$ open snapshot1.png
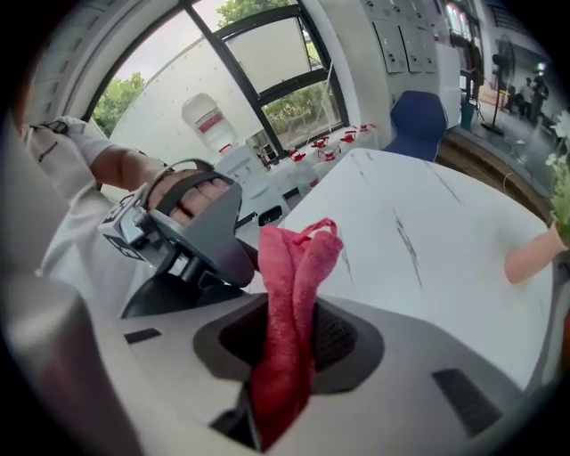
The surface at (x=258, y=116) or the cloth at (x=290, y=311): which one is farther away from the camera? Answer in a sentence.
That would be the surface at (x=258, y=116).
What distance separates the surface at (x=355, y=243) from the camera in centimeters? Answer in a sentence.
It's 24.1 cm away.
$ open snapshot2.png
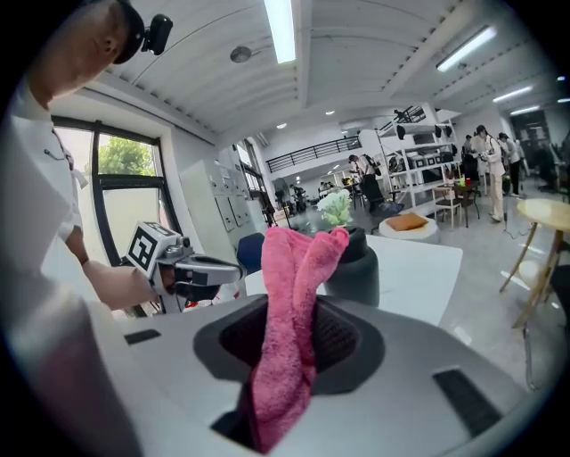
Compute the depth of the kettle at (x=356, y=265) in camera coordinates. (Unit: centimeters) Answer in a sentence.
I'd say 23.7 cm.
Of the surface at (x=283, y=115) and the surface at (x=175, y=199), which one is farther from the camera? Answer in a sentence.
The surface at (x=283, y=115) is the farther one.
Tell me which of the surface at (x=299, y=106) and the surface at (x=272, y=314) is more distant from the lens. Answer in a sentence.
The surface at (x=299, y=106) is farther.
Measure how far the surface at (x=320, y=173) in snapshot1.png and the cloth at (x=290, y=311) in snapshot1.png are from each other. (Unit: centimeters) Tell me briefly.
Straight line: 109.4 cm.
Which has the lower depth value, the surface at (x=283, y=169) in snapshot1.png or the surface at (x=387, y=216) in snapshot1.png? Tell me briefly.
The surface at (x=387, y=216) in snapshot1.png, I think.
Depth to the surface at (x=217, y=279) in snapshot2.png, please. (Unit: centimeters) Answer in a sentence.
The surface at (x=217, y=279) in snapshot2.png sits about 18.5 cm away.
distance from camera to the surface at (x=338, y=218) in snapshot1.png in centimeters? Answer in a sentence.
It's 28.9 cm away.
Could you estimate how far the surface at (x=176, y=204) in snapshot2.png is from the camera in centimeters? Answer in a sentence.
The depth is 143.6 cm.
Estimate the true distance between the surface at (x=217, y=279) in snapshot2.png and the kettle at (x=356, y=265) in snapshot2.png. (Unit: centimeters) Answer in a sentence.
It's about 24.6 cm.
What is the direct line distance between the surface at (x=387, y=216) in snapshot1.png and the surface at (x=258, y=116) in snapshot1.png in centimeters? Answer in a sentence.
The distance is about 155.6 cm.
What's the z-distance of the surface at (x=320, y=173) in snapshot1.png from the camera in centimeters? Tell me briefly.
Estimated at 103.2 cm.
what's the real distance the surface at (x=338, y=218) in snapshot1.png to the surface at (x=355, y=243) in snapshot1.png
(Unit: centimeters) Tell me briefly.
About 7.2 cm apart.
